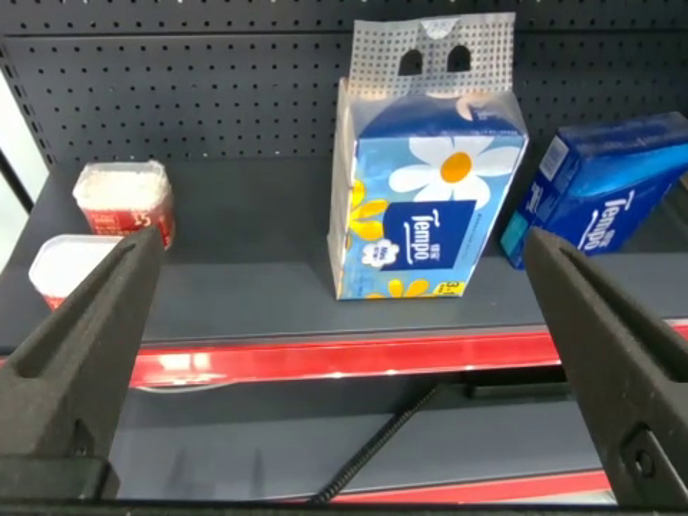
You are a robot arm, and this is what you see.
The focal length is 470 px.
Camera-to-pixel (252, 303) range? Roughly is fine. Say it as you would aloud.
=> Nineteen inches
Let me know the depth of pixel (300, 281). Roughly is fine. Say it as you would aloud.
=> Twenty inches
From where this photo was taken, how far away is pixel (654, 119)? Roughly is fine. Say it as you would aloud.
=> Twenty inches
